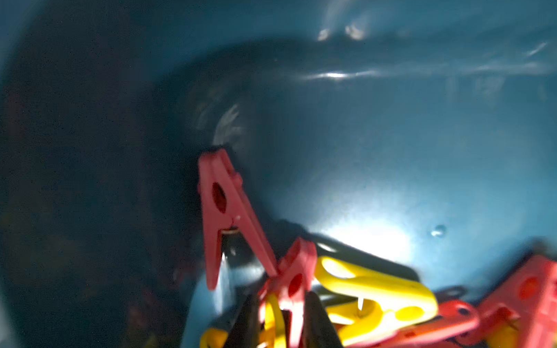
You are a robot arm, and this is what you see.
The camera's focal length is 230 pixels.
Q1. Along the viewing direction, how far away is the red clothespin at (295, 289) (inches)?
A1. ~3.9 in

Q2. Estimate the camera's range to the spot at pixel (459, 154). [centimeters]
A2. ~9.5 cm

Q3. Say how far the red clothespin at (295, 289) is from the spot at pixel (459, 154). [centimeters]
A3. ~8.6 cm

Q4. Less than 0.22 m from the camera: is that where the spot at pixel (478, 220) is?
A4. yes

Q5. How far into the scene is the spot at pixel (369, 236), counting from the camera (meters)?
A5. ~0.105 m

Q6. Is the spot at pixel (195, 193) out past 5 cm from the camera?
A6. yes

